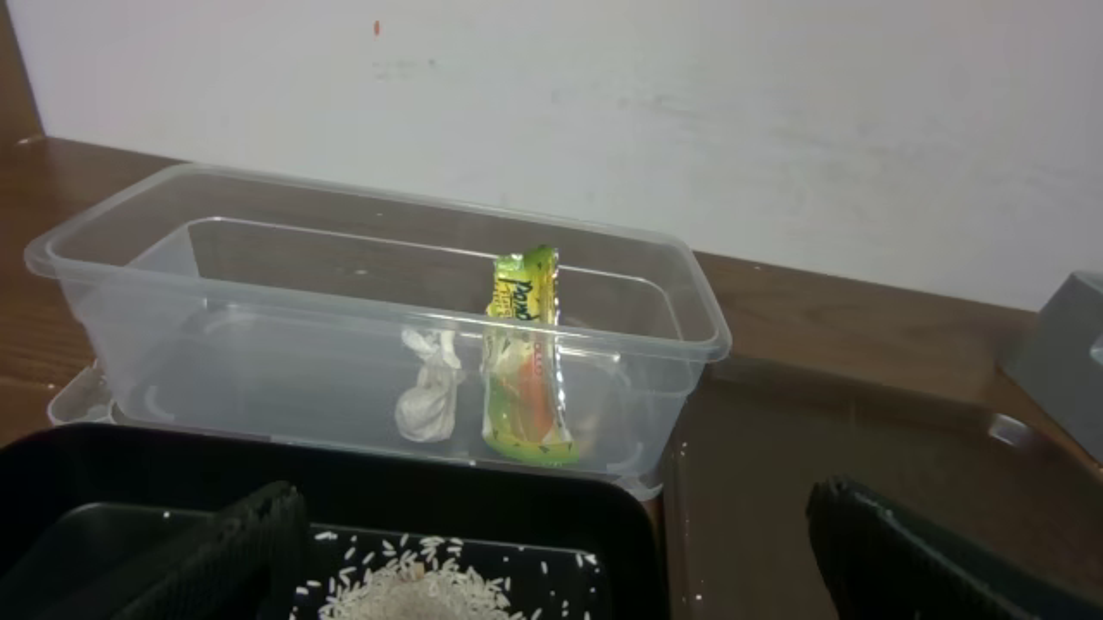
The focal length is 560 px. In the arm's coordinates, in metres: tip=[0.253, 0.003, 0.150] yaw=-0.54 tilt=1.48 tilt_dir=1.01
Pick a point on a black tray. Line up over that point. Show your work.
Black tray: pixel (109, 488)
Going straight down, the gripper lands: below the picture
Offset right in the picture ≈ -0.176 m
Offset up in the picture ≈ 0.108 m
Picture right, in the arm's axes = (cos(yaw), sin(yaw)) = (cos(-0.54), sin(-0.54)) = (0.858, -0.514)
Picture up, in the arm's axes = (-sin(yaw), cos(yaw)) = (0.514, 0.858)
Move = offset right · picture right + offset up · picture up = -0.176 · (0.858, -0.514) + 0.108 · (0.514, 0.858) = (-0.095, 0.183) m
Target = tip + move = (0.253, 0.003) + (-0.095, 0.183) = (0.158, 0.186) m
Distance to move = √((-0.095)² + 0.183²) = 0.206 m
Lined up before moving (within 0.02 m)? 0.206 ≥ 0.02, so no
